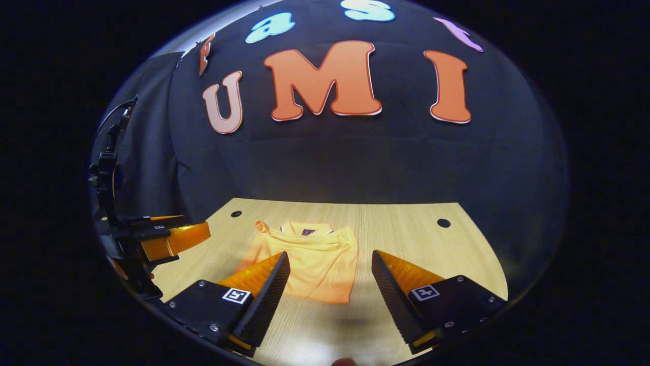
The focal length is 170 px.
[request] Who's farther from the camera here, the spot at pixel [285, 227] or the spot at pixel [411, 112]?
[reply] The spot at pixel [285, 227] is farther.
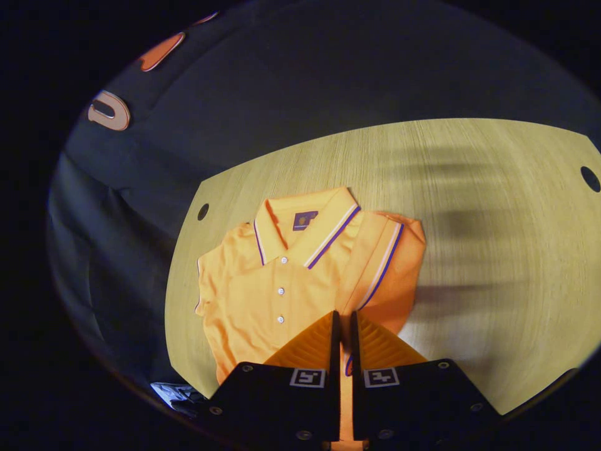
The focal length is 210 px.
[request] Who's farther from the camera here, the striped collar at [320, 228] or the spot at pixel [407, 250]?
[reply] The striped collar at [320, 228] is farther.
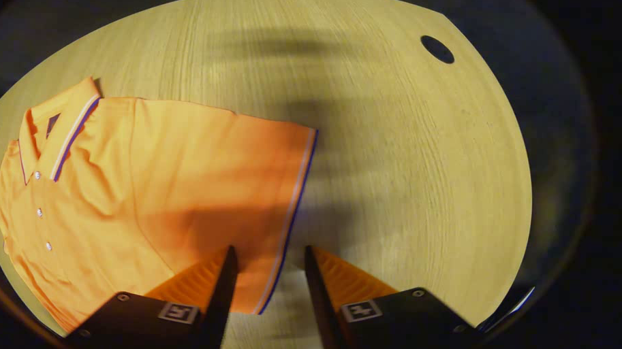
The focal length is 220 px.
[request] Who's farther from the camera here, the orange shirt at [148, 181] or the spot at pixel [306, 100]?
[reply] The spot at pixel [306, 100] is farther.
